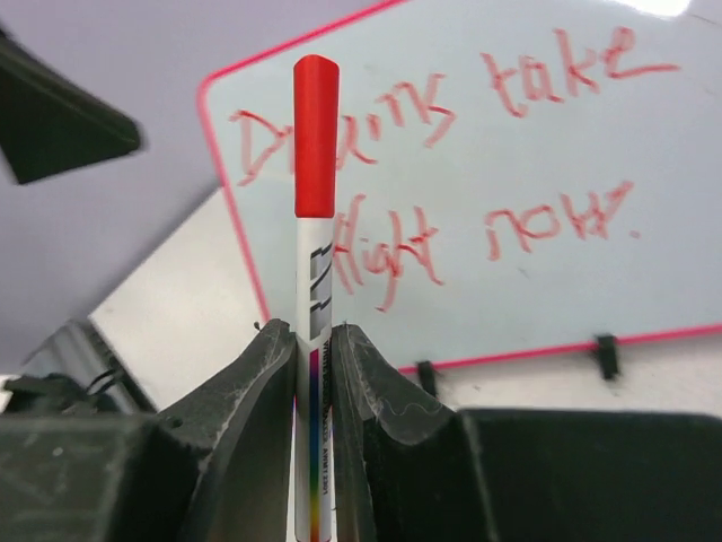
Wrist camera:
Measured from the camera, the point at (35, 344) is 69.1 centimeters away.
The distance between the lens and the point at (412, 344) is 43.6 centimeters.
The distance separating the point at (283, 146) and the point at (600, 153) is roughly 24.7 centimeters.
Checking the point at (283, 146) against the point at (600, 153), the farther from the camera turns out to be the point at (283, 146).
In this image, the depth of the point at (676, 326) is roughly 37.9 centimeters.
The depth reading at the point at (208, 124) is 43.4 centimeters.
